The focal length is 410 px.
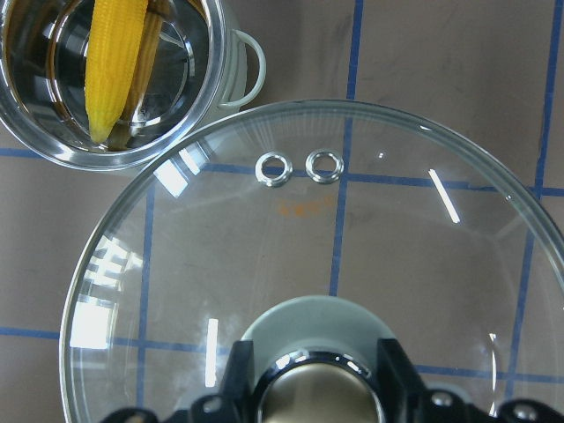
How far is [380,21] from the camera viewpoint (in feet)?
1.60

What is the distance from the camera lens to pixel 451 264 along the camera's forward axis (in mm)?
499

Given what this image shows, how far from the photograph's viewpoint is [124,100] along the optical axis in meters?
0.44

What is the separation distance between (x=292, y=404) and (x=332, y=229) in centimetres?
38.6

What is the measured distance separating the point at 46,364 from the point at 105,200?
0.24 m

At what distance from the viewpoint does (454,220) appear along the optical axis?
0.49 m

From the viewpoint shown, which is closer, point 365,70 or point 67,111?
point 67,111

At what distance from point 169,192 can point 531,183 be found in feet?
1.50

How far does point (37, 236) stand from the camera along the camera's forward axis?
52.9 centimetres

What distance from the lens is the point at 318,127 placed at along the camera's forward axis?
0.677 ft

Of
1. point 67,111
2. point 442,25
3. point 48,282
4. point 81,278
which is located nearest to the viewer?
point 81,278

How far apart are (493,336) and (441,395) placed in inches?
20.97

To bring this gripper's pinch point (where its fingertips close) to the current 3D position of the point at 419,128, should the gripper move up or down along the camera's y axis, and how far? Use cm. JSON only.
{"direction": "up", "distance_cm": 9.9}

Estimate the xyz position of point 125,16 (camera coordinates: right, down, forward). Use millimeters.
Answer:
(-163, -194, 409)

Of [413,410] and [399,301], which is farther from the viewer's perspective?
[399,301]

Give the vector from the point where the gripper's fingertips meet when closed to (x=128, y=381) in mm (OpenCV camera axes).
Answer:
(-96, 33, 59)

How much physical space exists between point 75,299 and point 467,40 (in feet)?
1.62

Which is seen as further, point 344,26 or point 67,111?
point 344,26

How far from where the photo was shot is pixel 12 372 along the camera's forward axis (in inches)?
21.52

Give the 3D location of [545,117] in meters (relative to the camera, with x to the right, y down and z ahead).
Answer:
(0.312, -0.110, 0.489)

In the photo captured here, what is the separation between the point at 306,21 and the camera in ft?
1.61

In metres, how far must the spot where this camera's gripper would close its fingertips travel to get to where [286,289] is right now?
0.34

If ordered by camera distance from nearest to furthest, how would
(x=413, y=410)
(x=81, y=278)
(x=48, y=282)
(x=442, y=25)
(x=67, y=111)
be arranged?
1. (x=413, y=410)
2. (x=81, y=278)
3. (x=67, y=111)
4. (x=442, y=25)
5. (x=48, y=282)

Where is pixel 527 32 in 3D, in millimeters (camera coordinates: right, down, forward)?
(286, -210, 482)

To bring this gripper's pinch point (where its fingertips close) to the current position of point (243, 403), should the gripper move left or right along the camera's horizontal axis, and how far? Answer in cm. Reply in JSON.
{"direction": "left", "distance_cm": 2.3}

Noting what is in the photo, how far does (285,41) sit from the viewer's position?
0.49m

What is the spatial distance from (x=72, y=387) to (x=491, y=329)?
1.754 ft
